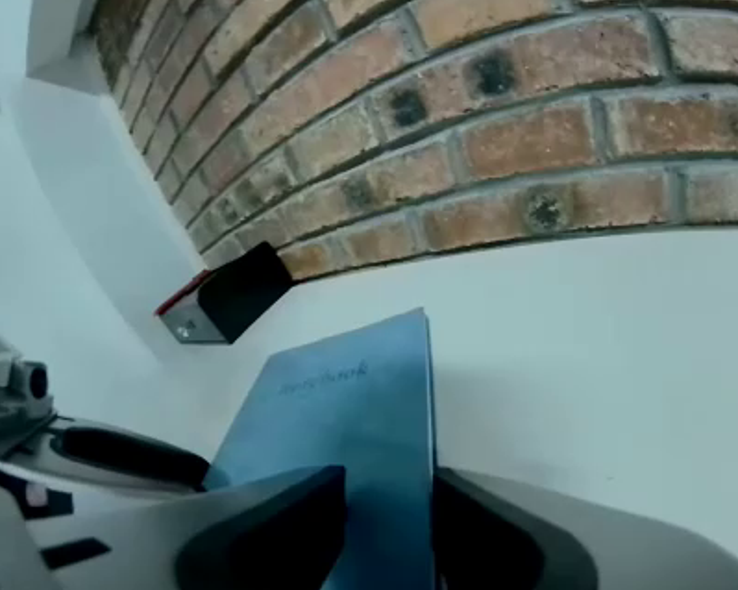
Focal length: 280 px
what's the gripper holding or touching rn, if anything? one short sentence It has a blue notebook between its fingers.
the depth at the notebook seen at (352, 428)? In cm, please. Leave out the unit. 13
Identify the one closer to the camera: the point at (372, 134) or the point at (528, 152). point at (528, 152)
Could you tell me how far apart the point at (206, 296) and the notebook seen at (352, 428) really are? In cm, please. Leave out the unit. 29
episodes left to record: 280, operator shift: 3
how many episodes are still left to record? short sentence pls There are 280 episodes left to record.
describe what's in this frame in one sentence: A wrist-camera view of a gripper at a blue notebook on a white surface, with a black and red box-like object behind it next to a brick wall.
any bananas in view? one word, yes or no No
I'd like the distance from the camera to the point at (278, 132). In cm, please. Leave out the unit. 30
